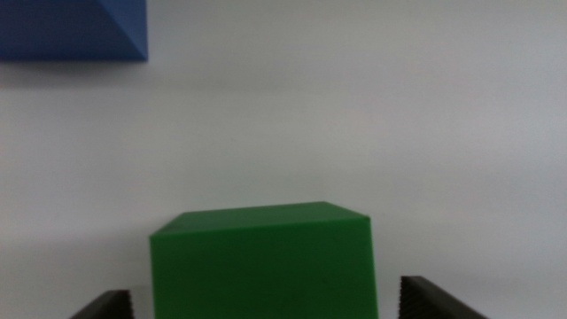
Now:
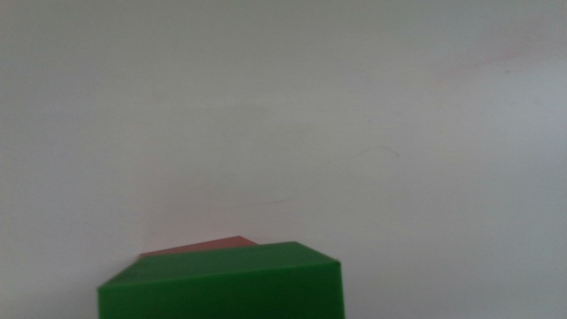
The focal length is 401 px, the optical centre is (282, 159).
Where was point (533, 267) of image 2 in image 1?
out of view
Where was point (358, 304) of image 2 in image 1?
out of view
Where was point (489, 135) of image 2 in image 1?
out of view
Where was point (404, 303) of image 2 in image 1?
out of view
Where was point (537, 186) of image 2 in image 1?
out of view
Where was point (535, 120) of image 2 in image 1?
out of view
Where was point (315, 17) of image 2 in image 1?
out of view
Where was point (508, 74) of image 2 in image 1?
out of view
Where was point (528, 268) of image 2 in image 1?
out of view
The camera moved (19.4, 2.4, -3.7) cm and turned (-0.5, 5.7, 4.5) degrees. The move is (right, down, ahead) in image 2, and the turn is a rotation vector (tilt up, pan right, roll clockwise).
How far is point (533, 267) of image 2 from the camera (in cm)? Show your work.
In image 1: out of view, so can't triangulate
Depth by eye ≈ 22.1 cm
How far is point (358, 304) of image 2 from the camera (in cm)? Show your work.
In image 1: out of view, so can't triangulate
Depth by eye ≈ 20.7 cm
